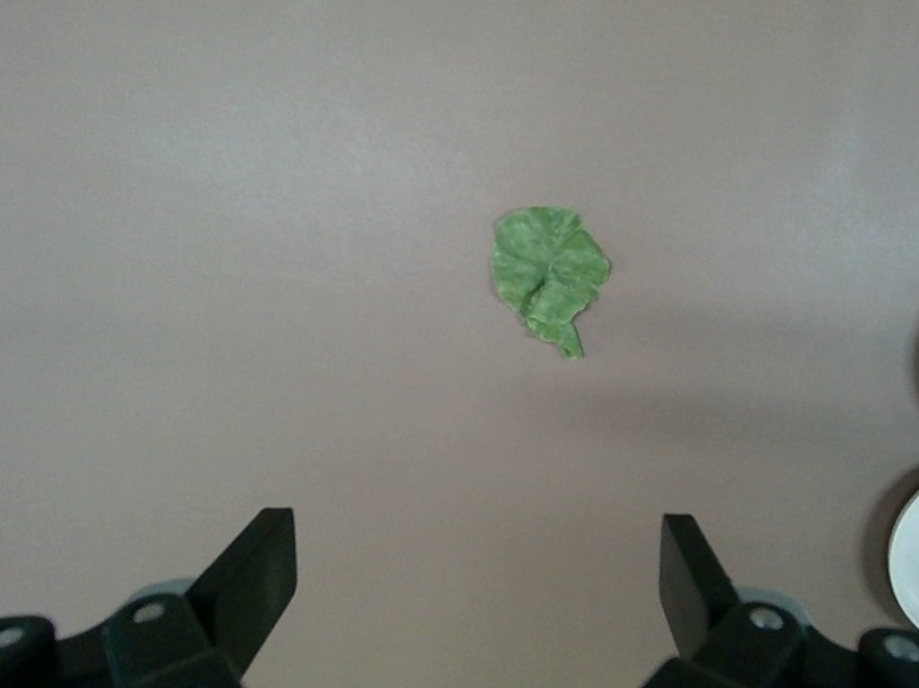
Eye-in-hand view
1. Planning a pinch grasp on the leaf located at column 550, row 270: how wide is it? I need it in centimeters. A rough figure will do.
10 cm
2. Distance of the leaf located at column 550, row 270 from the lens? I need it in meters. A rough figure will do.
0.59 m
